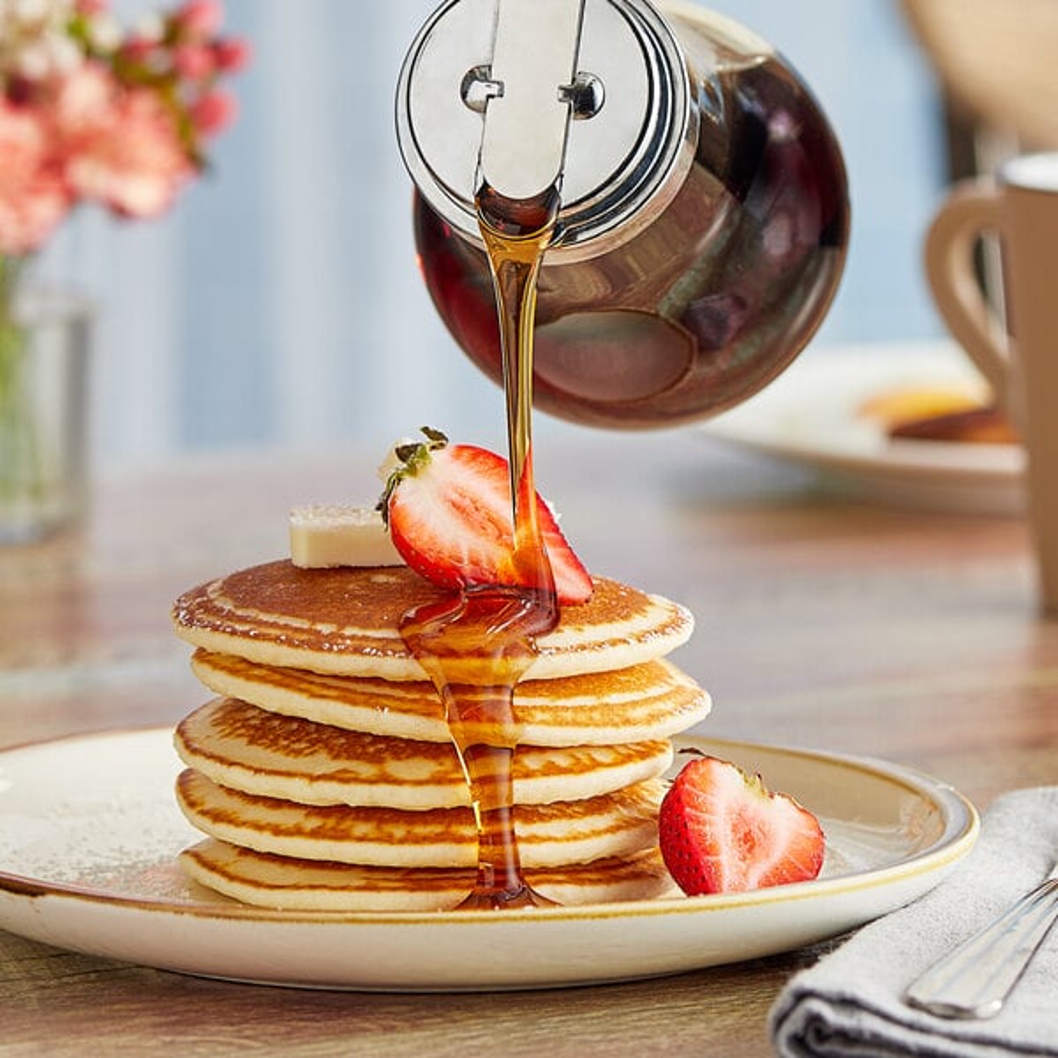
Question: Set the gripper width for the strawberry half seen at (468,519): how wide is it?
Answer: 0.030 metres.

Question: wondering how long the golden brown pancake seen at (422,711) is
Answer: 0.105 metres.

Question: Do you think the pancake seen at (378,607) or the strawberry half seen at (468,519) is bigger in real life?
Answer: The pancake.

Question: For the log: distance between the pat of butter seen at (341,538) and the strawberry half seen at (468,519)?
Answer: 0.038 metres.

